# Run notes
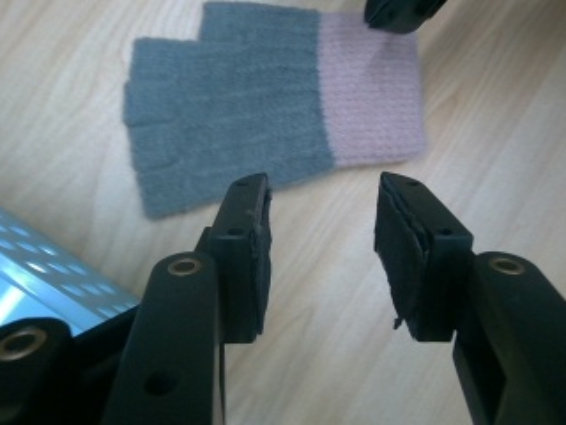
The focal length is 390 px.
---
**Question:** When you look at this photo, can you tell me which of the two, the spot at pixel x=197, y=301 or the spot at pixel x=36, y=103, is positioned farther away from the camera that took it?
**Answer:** Measured from the camera, the farther of the spot at pixel x=197, y=301 and the spot at pixel x=36, y=103 is the spot at pixel x=36, y=103.

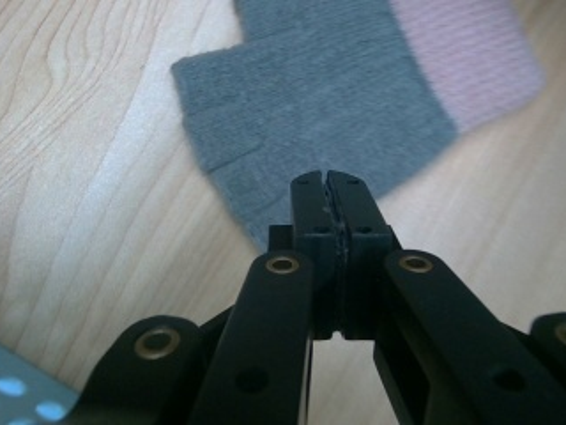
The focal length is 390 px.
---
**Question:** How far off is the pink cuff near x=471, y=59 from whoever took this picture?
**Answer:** The pink cuff near x=471, y=59 sits 17.7 centimeters from the camera.

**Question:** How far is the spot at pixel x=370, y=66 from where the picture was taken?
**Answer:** The photo places the spot at pixel x=370, y=66 at a depth of 16.5 centimeters.

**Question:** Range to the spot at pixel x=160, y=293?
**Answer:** In camera coordinates, the spot at pixel x=160, y=293 has a depth of 15.2 centimeters.

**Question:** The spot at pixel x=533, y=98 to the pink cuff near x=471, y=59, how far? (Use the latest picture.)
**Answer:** The real-world distance between the spot at pixel x=533, y=98 and the pink cuff near x=471, y=59 is approximately 3.5 centimeters.

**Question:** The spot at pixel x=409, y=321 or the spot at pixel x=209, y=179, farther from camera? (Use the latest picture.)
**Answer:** Of the two, the spot at pixel x=409, y=321 and the spot at pixel x=209, y=179, the farther is the spot at pixel x=209, y=179.

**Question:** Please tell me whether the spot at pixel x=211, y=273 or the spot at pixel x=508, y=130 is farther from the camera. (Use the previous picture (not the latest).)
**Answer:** Of the spot at pixel x=211, y=273 and the spot at pixel x=508, y=130, the one with the larger depth is the spot at pixel x=508, y=130.

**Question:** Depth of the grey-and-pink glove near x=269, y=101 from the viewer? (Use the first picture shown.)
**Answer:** Relative to the camera, the grey-and-pink glove near x=269, y=101 sits at a depth of 20.5 centimeters.

